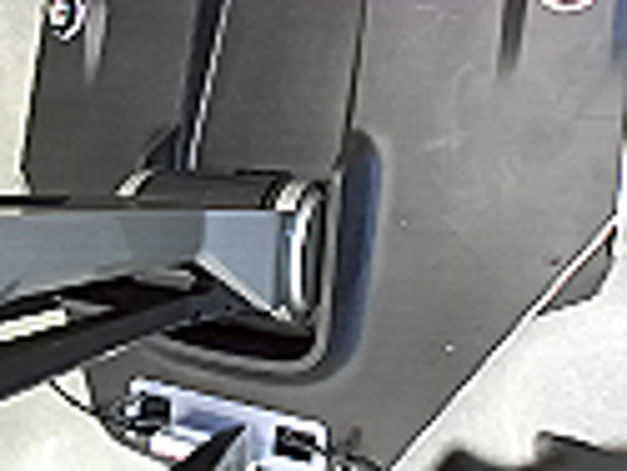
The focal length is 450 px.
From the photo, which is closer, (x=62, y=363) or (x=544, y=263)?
(x=62, y=363)

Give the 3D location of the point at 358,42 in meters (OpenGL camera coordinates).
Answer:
(0.046, 0.194, -0.453)

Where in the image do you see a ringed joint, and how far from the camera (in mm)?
(303, 253), 348 mm

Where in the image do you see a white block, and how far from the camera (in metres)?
[228,413], 0.439 metres

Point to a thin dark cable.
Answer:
(67, 398)

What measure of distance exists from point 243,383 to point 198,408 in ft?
0.195

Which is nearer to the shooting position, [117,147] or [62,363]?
[62,363]

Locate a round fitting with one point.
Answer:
[62,17]

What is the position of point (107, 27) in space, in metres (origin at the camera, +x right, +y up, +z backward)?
(-0.235, 0.240, -0.529)

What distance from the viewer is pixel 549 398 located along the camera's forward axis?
2.020ft

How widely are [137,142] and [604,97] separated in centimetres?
45.1

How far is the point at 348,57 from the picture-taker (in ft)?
1.501

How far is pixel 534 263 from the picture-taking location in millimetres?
357

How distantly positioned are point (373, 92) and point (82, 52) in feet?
1.176

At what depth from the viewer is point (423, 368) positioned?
1.227ft

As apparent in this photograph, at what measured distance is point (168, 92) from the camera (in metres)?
0.495

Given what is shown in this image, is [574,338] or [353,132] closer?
[353,132]

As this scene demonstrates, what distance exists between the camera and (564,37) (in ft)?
1.188

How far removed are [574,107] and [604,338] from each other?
1.249 feet

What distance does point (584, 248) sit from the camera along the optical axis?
34.6cm

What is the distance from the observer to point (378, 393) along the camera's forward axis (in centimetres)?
38.5
